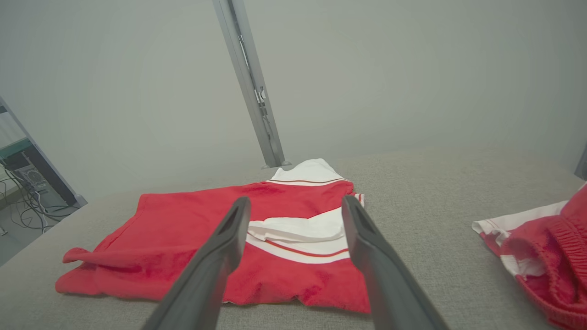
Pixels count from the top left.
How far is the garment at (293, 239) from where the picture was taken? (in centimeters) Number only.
26.6

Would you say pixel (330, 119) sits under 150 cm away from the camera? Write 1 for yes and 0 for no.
1

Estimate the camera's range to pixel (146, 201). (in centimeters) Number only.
45.0

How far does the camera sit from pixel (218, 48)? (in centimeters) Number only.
64.5

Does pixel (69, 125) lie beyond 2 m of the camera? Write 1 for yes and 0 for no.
0

